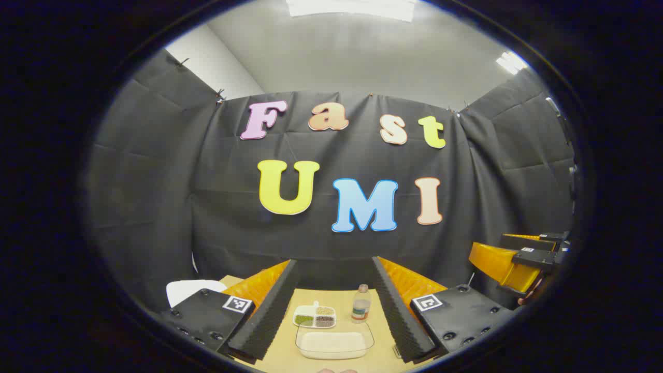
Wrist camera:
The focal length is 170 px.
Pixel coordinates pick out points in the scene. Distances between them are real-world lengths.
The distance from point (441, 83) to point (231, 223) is 3.02 m.
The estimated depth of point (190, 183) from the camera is 0.81 m.
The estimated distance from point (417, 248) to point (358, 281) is 0.41 m.
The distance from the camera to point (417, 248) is 0.81 m.
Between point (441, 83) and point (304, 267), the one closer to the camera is point (304, 267).
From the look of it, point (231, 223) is 0.83 m from the camera.
